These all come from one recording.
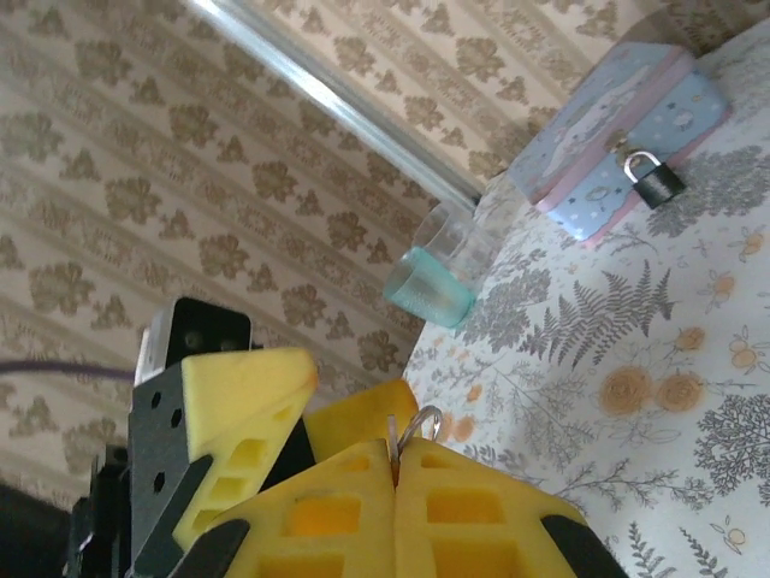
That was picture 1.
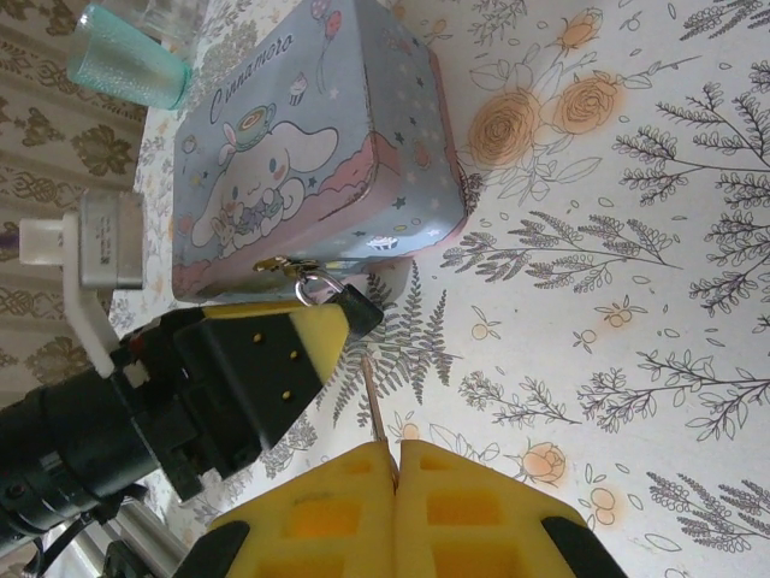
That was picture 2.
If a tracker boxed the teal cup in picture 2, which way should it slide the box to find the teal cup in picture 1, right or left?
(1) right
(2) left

1

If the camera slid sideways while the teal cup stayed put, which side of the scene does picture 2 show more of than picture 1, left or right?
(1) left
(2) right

2

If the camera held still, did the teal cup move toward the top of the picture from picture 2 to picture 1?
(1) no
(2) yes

1

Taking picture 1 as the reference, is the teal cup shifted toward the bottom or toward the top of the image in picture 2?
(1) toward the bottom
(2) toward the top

2

